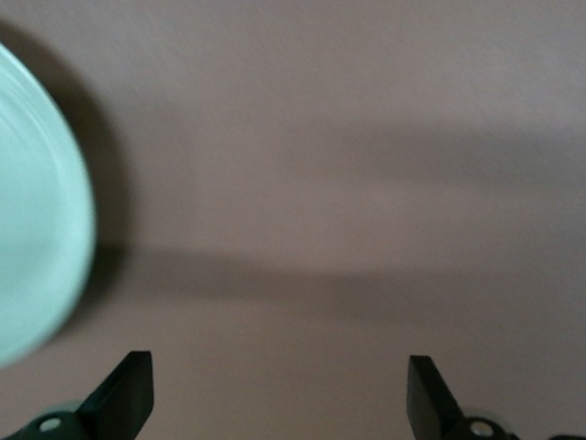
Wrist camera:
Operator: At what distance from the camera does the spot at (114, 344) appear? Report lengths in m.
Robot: 0.269 m.
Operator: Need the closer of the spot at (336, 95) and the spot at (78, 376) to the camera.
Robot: The spot at (336, 95).
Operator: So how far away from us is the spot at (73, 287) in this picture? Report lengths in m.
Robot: 0.234 m.
